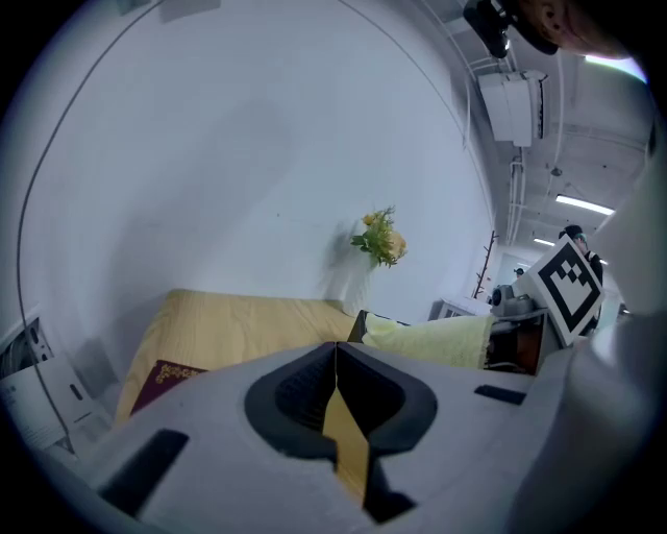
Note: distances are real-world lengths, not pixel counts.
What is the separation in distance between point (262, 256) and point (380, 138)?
59.5 centimetres

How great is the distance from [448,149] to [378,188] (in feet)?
2.747

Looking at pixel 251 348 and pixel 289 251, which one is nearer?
pixel 251 348

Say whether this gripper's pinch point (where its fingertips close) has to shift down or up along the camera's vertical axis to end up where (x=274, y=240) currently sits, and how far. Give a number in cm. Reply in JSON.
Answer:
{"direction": "up", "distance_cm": 12.3}

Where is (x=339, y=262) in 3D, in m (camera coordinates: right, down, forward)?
(0.020, -0.014, 0.533)

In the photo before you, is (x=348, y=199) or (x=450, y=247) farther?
(x=450, y=247)

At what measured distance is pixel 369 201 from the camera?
1.753 feet

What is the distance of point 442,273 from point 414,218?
0.669 metres

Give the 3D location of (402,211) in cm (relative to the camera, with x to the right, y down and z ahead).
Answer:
(31.0, -24.6, 64.8)

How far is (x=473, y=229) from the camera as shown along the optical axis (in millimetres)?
1397

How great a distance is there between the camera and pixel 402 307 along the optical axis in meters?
0.866

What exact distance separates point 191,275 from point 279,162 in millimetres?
360

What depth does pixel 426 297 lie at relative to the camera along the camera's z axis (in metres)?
1.033

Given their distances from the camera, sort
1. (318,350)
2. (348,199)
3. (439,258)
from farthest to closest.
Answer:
(439,258) > (348,199) > (318,350)

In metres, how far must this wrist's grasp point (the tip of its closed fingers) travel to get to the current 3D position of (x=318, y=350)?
0.024

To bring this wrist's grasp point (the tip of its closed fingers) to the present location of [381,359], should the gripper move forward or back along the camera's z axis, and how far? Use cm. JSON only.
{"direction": "back", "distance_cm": 3.0}

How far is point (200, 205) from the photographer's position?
282 millimetres

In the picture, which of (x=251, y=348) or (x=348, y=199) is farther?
(x=348, y=199)

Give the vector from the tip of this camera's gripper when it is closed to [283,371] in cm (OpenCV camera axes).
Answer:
(-3.2, -0.3, -4.4)

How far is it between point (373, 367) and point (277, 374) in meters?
0.047

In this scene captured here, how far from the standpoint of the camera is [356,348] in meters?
0.097

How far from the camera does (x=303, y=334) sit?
331 mm

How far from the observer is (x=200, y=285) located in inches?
12.71

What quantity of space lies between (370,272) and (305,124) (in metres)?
0.463

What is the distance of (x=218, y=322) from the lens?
26.2cm

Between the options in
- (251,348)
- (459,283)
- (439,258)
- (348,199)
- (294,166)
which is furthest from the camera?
(459,283)

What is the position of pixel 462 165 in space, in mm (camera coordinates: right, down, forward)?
(1068, -839, 952)
